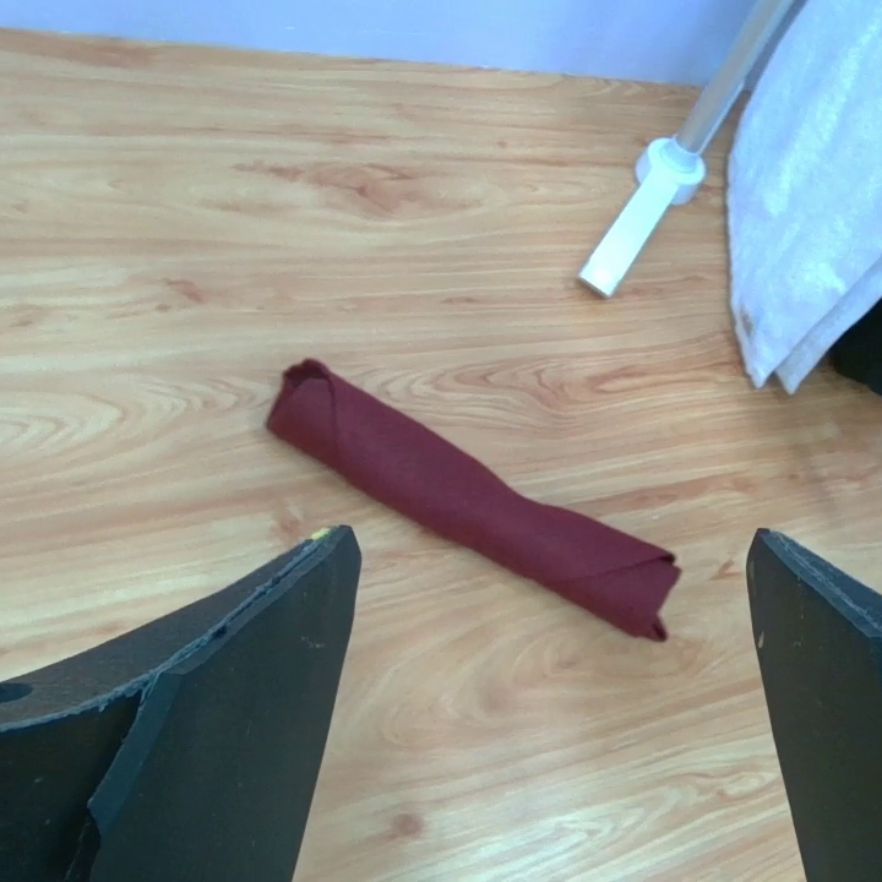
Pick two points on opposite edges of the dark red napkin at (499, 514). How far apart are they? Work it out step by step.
Real size ≈ 26.2 cm
Endpoints: (280, 395), (662, 602)
Apparent size = √((662 - 280)² + (602 - 395)²) = 434 px
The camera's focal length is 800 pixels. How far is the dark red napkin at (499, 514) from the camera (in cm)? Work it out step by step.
Distance = focal length × real size / apparent size = 800 × 26.2 / 434 = 48.3 cm
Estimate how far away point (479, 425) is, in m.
0.536
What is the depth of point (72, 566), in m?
0.409
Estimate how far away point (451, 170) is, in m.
0.642
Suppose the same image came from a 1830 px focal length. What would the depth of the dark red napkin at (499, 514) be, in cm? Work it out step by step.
Distance = focal length × real size / apparent size = 1830 × 26.2 / 434 = 110.5 cm
